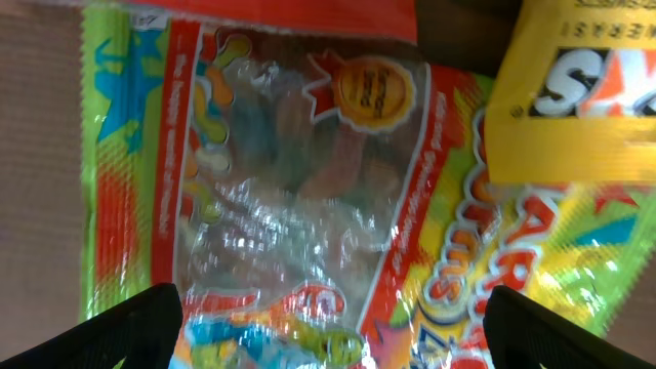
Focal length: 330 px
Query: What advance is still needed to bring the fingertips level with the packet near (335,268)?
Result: Looks like 29 mm.
